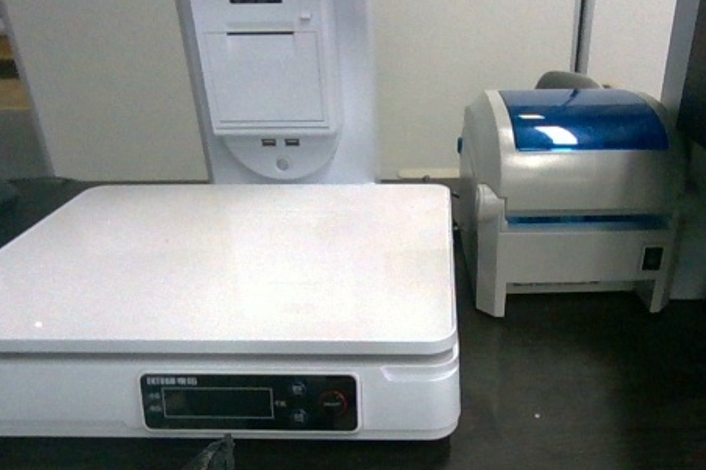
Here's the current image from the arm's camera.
> How far is the white scale from the end of the gripper fingers? Answer in a sentence.
The distance separating the white scale from the fingertips is 365 mm.
